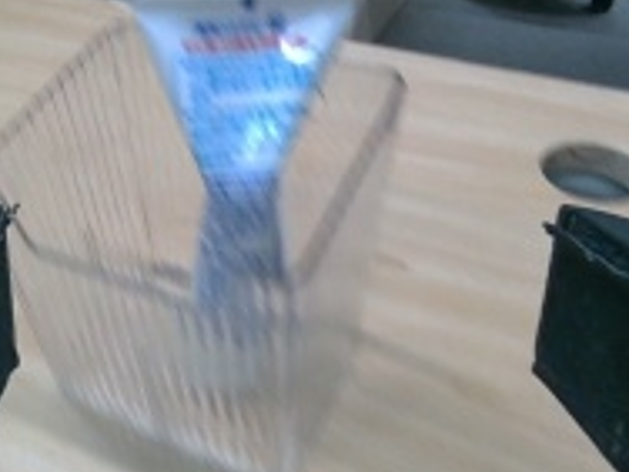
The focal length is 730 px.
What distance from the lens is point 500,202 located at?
369 millimetres

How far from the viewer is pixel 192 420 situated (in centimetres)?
24.7

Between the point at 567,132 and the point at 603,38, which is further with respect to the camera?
the point at 603,38

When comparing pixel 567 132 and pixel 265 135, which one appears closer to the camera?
pixel 265 135

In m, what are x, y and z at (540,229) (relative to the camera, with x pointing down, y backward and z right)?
(-0.004, -0.354, 0.103)

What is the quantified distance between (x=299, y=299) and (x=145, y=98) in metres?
0.150

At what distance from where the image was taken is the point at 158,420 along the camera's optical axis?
0.256m

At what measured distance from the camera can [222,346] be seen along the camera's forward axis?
0.216 metres

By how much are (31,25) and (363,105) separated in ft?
1.194

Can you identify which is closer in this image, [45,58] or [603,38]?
[45,58]

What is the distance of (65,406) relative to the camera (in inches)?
10.66

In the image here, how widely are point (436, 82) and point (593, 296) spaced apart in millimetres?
378

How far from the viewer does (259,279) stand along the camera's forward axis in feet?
0.641

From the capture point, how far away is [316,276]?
211 mm

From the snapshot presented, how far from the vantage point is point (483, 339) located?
0.995 feet

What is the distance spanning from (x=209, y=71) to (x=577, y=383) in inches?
6.14

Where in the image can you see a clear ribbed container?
(175, 302)

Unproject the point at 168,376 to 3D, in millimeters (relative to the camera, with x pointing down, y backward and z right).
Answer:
(46, -236, -48)
